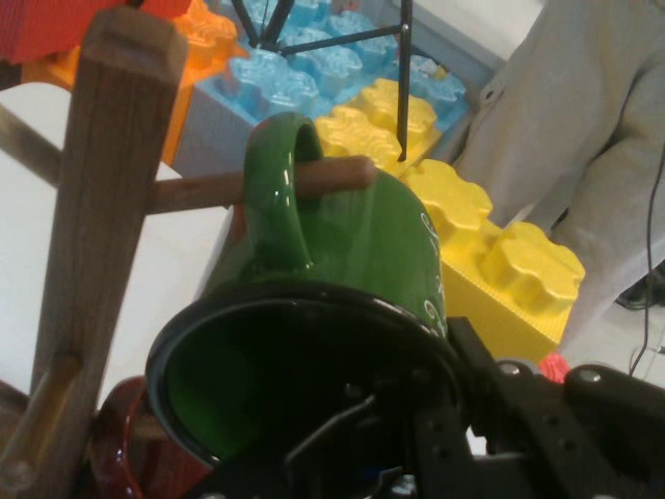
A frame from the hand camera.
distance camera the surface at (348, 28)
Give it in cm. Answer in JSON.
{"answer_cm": 114}
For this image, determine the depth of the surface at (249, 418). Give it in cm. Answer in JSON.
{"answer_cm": 18}
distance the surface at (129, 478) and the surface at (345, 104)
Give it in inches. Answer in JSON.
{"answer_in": 33}
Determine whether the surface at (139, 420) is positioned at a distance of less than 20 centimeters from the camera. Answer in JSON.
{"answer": false}
